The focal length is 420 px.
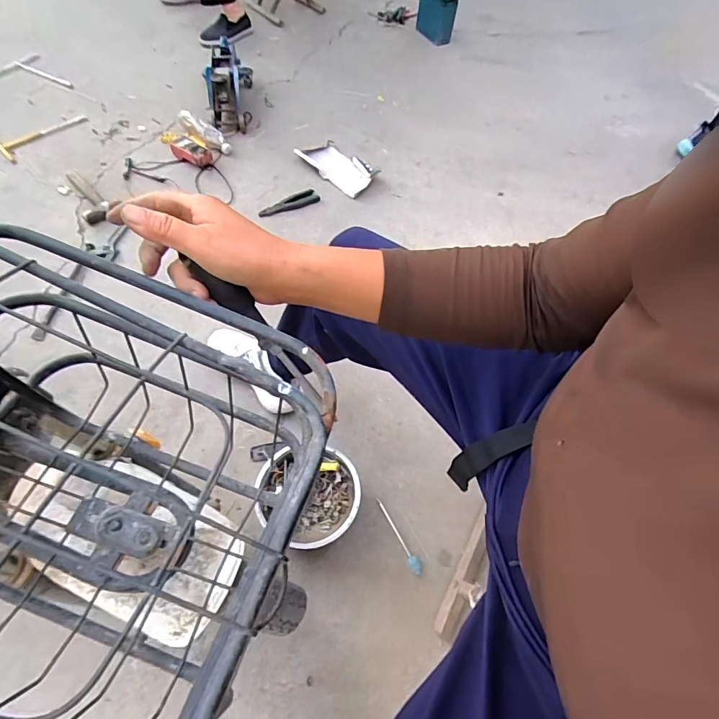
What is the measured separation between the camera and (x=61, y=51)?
134.9 centimetres

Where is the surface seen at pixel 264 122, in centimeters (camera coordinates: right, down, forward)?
(-29.8, -74.1, 131.8)

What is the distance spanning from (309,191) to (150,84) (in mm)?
642

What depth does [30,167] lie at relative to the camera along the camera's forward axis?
115.1cm

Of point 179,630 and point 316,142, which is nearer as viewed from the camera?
point 179,630

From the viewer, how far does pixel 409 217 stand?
4.079ft

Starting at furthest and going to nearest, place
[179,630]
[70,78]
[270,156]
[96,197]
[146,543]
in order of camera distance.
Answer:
1. [70,78]
2. [270,156]
3. [96,197]
4. [179,630]
5. [146,543]

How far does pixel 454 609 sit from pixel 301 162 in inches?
45.73

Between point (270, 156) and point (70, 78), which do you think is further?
point (70, 78)

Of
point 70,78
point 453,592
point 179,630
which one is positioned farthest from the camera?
point 70,78

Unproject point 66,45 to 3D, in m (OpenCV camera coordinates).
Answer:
(-0.929, -0.997, 1.339)

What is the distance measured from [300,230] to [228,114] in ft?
1.434

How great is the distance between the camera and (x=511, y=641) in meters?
0.354

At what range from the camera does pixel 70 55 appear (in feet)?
4.454

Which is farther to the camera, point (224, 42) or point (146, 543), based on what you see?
point (224, 42)

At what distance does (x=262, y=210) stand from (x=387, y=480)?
2.612ft

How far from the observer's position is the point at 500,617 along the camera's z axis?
0.367 metres

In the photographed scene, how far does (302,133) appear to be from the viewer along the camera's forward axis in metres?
1.342

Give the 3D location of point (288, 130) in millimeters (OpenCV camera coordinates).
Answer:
(-224, -724, 1334)

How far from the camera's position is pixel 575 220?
1.350 m

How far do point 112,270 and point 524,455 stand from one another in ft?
1.245

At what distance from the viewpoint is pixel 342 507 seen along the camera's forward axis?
0.787 metres

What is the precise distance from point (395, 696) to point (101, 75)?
1847 millimetres
